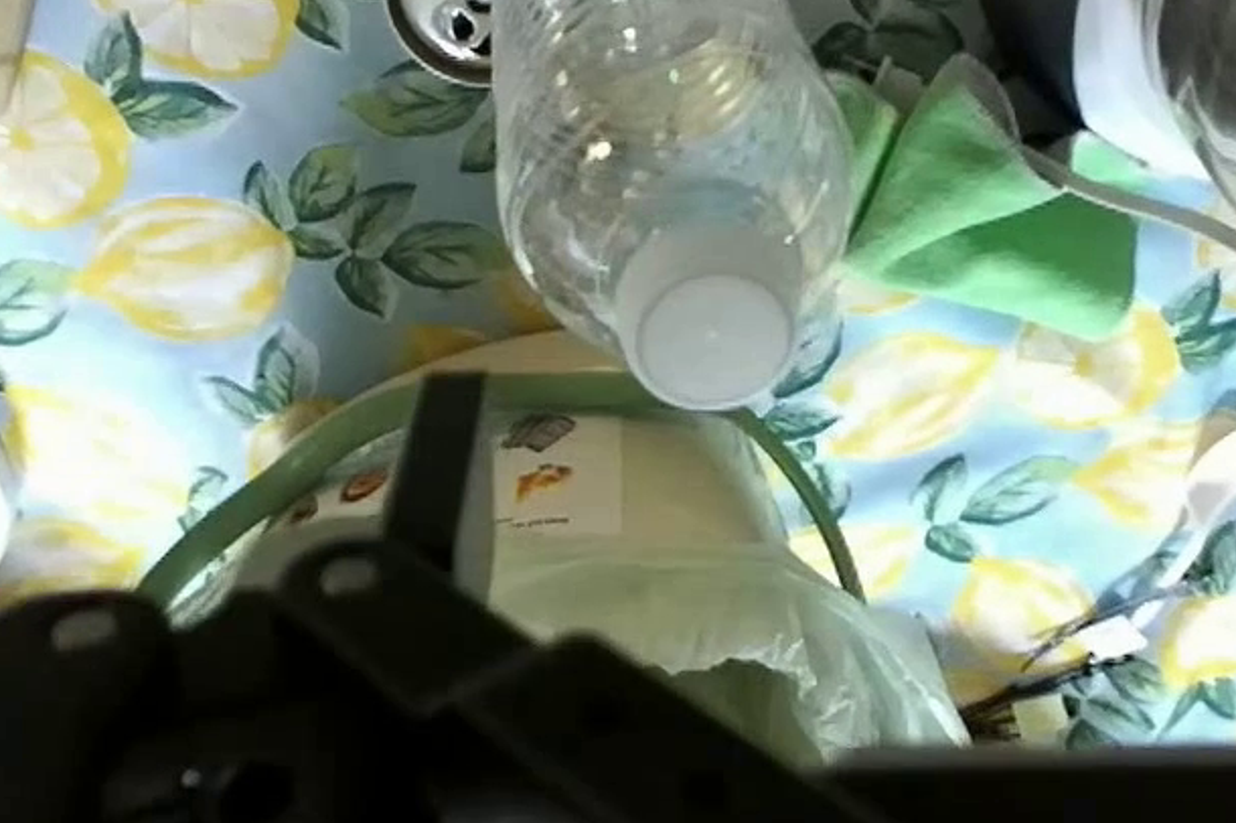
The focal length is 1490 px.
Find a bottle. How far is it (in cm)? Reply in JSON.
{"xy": [677, 157], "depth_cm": 23.9}
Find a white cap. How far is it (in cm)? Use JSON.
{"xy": [704, 305], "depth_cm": 21.8}
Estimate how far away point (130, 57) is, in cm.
56.8
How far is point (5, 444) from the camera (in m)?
0.66
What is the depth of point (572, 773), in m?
0.09
